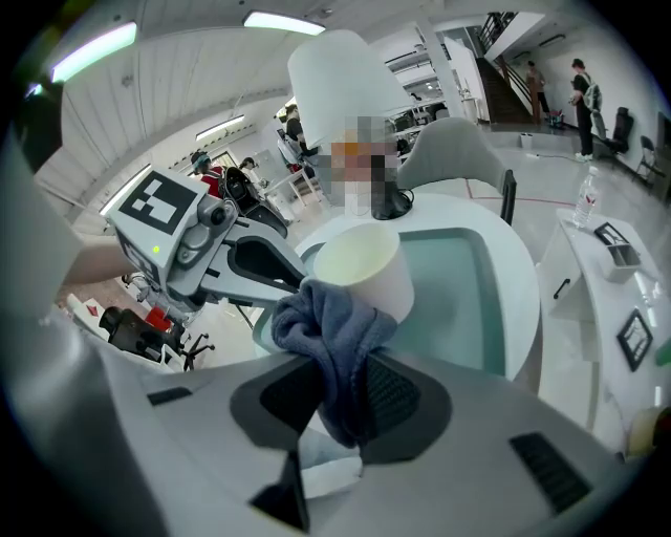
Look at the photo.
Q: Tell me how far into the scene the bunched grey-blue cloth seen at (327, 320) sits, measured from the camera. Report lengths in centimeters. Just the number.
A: 9.6
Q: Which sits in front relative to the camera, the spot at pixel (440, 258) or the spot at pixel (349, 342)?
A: spot at pixel (349, 342)
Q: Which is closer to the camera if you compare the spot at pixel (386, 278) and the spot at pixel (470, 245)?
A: spot at pixel (386, 278)
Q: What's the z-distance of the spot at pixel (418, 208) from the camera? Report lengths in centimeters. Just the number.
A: 31.3
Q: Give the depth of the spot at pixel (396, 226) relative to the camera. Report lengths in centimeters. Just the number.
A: 30.4
